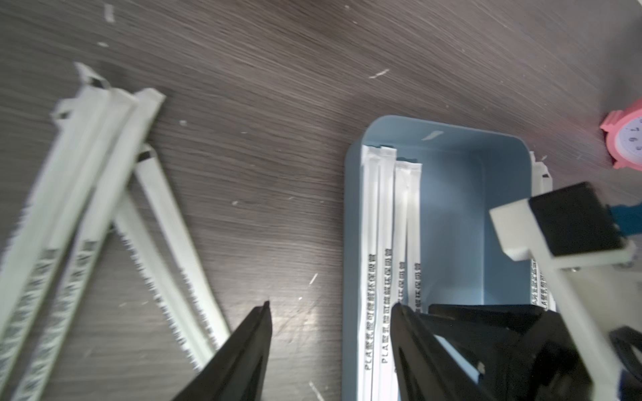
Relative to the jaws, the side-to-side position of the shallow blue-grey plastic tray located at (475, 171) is 6 in to the right.
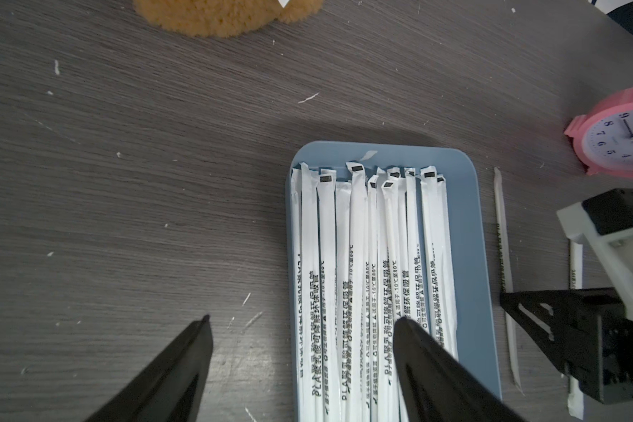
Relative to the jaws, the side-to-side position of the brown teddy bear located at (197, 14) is 3 in to the left.
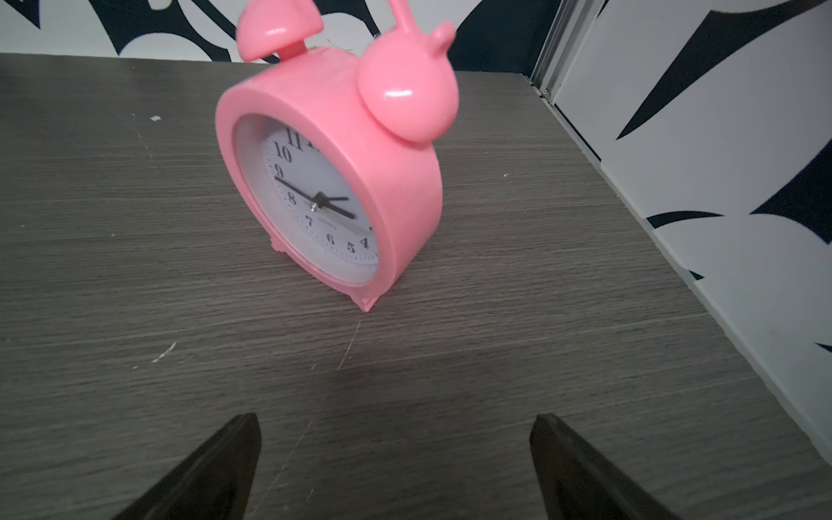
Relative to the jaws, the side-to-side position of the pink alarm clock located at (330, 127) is 1 in to the left.
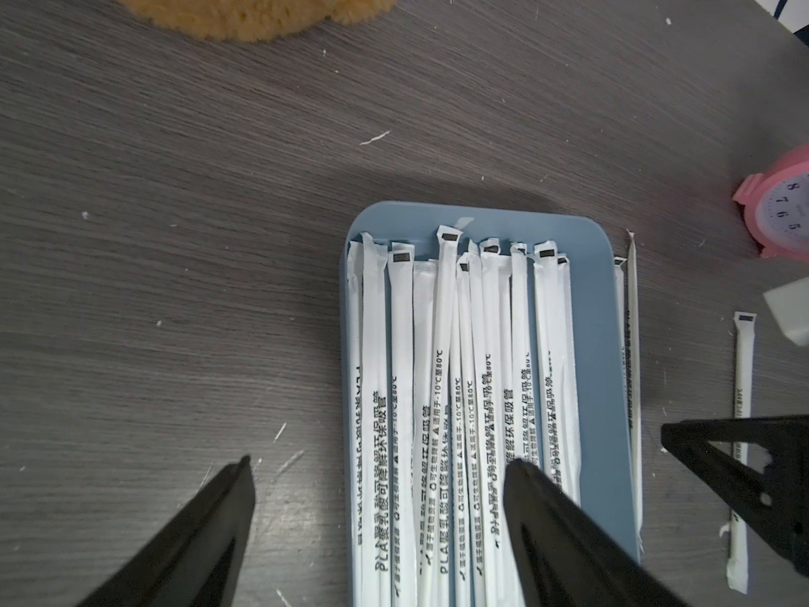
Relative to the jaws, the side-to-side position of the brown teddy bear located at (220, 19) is 3 in to the left.
